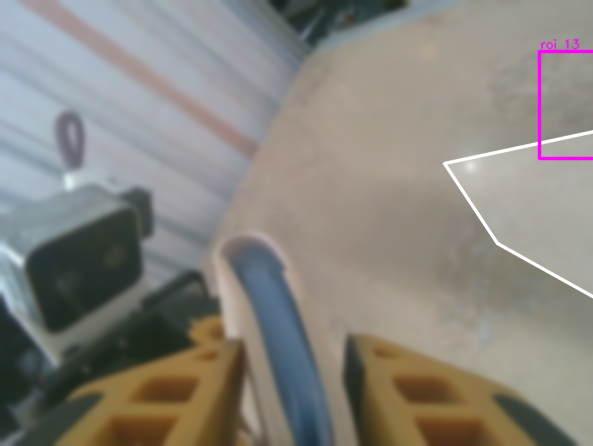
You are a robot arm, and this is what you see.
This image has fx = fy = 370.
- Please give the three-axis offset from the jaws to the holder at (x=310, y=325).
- right by 0.3 cm, then up by 1.0 cm, then back by 0.1 cm
